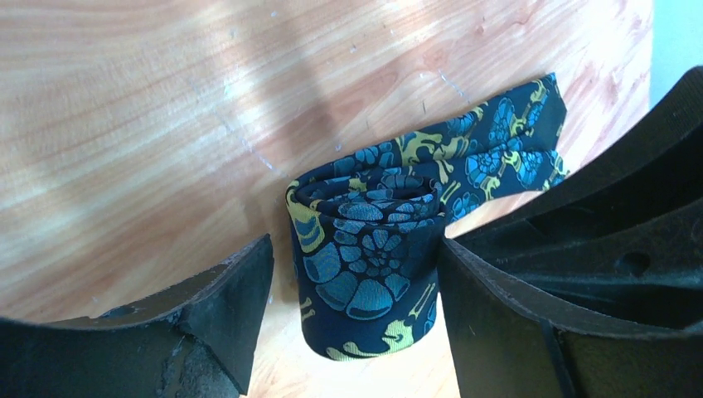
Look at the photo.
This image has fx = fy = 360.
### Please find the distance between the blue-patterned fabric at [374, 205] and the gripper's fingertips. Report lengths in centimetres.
2.6 cm

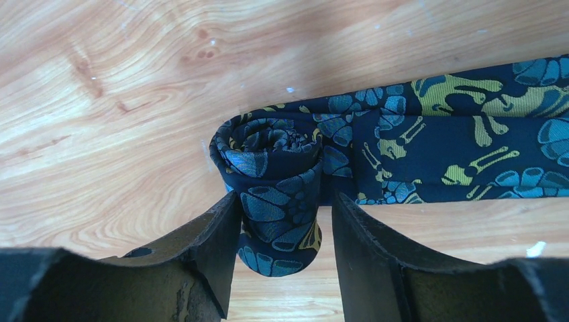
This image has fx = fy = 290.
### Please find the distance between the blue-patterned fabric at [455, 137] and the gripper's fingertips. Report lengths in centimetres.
8.6 cm

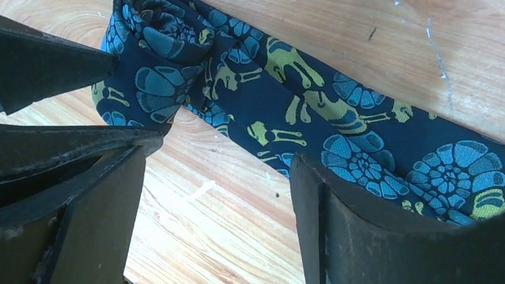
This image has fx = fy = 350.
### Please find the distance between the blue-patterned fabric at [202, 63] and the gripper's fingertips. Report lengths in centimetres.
6.4 cm

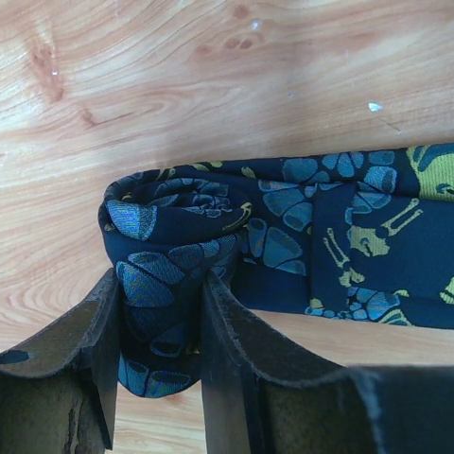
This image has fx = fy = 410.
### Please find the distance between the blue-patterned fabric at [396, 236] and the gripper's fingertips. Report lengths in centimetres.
8.1 cm

